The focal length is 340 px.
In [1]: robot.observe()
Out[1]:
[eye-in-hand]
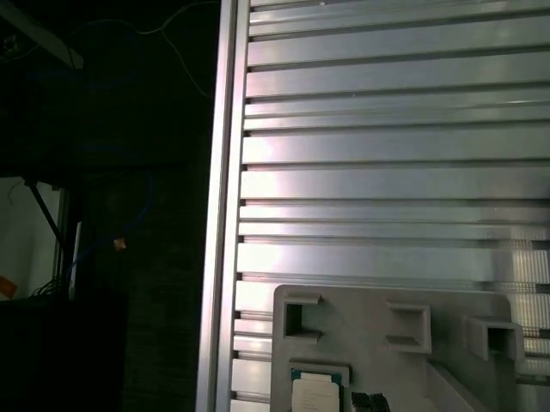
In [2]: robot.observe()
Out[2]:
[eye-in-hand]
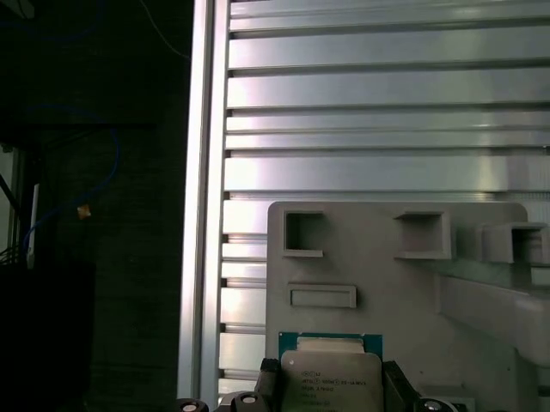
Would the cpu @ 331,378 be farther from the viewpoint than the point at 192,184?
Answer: no
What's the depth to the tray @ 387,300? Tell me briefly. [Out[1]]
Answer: 33.8 cm.
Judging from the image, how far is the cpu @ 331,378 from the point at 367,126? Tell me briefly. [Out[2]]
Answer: Roughly 24.1 cm in a straight line.
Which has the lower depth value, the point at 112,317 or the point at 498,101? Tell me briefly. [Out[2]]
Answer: The point at 498,101, it seems.
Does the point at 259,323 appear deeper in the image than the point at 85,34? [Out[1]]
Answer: no
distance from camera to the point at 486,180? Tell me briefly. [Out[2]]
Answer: Estimated at 30.3 cm.
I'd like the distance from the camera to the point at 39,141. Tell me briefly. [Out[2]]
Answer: Looks like 131.9 cm.
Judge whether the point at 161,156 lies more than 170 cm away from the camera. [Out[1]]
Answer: no
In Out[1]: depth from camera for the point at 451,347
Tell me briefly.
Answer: 32.6 cm or so.
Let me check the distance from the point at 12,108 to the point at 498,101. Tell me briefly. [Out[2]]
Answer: 166.3 cm
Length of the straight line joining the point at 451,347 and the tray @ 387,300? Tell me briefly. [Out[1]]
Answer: About 7.4 cm.
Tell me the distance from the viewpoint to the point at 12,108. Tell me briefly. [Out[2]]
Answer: Around 135.0 cm.
